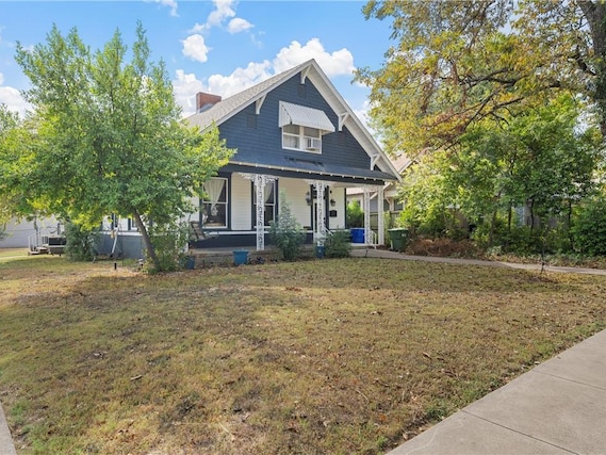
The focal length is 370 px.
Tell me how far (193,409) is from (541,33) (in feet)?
45.1

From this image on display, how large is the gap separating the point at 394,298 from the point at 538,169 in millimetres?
9197

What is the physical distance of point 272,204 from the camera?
52.0 ft

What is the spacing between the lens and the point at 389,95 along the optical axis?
1412cm

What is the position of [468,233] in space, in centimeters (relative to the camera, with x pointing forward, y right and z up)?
(1601, 704, -27)

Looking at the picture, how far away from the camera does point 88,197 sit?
896cm

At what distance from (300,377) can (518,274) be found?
8.39 metres

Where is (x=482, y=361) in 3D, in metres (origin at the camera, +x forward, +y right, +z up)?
(3.95, 1.89, -1.41)

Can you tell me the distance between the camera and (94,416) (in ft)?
9.40

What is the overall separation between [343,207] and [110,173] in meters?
12.1

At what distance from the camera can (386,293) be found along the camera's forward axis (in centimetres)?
731

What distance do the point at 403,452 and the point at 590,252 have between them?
1260 cm

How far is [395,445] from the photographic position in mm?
2571

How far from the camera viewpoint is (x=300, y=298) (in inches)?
266

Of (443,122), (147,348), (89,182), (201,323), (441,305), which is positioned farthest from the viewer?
(443,122)

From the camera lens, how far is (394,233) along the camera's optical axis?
1702 centimetres

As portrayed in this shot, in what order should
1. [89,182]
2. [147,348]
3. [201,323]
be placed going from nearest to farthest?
[147,348] → [201,323] → [89,182]

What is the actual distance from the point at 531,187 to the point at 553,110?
9.34 ft

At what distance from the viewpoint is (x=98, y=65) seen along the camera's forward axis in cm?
886

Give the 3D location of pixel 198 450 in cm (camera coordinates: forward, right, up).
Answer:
(242, -69, -146)

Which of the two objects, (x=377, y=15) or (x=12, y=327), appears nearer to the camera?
(x=12, y=327)

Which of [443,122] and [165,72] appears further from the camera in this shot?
[443,122]
